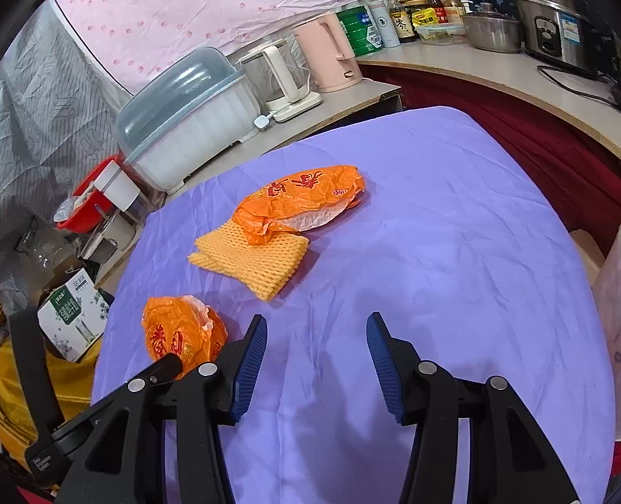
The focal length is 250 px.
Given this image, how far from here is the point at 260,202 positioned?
244 millimetres

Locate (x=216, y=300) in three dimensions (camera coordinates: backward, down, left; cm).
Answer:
(-26.0, 5.2, 10.4)

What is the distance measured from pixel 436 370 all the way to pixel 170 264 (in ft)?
1.241

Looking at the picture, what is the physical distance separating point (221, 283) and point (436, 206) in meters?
0.244

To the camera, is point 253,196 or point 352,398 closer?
point 352,398

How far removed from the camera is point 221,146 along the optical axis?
1.990 ft

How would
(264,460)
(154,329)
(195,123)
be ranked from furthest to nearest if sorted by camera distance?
(195,123)
(154,329)
(264,460)

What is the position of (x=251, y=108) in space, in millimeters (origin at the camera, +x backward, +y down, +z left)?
(-571, -378, 155)

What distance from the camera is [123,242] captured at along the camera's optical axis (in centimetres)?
57.6

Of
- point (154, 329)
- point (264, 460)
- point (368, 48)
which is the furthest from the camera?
point (368, 48)

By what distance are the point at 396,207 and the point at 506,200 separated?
0.120m

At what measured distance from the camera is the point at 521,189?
7.43 inches

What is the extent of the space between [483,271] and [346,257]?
0.402ft

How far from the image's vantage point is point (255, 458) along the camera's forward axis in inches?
5.67

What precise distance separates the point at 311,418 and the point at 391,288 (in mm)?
119

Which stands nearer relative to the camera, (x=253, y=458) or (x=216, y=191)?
(x=253, y=458)

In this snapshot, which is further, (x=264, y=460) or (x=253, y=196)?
(x=253, y=196)

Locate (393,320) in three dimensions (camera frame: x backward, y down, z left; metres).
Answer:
(-0.177, 0.051, -0.062)

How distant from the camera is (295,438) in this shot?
147 millimetres

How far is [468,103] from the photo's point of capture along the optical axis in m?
0.420

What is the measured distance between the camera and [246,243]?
0.263 meters

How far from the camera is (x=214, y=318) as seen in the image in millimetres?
192

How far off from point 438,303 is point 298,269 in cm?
13.1
